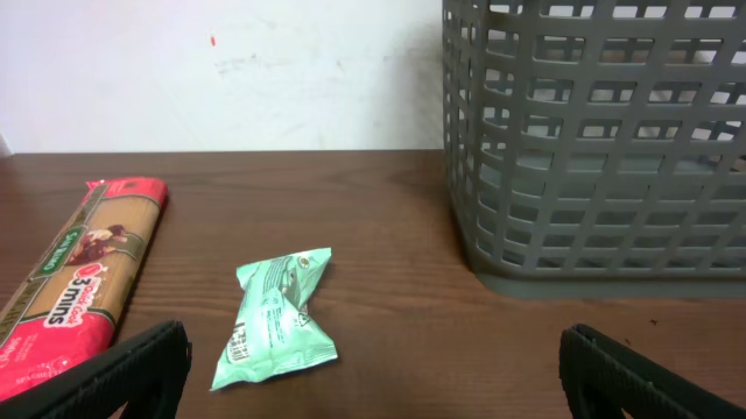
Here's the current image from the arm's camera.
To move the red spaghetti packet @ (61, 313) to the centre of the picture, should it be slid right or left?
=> right
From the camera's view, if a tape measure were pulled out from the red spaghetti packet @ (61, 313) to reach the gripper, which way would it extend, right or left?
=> right
